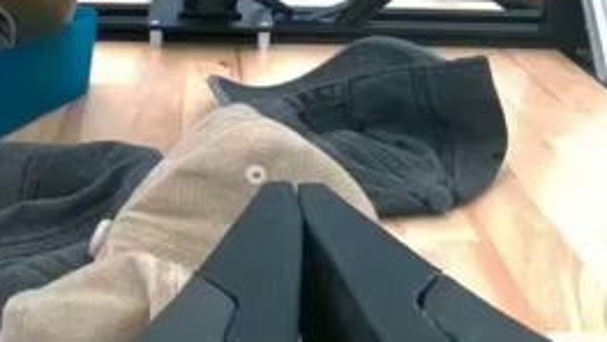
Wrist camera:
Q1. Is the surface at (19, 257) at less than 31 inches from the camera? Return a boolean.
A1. True

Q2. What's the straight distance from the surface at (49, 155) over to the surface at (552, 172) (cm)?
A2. 34.7 centimeters or so.

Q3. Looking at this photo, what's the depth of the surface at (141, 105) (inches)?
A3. The camera is 23.8 inches from the surface at (141, 105).

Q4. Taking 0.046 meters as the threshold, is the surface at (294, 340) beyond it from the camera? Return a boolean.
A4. True

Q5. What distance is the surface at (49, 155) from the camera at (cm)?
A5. It's about 40.9 centimeters away.

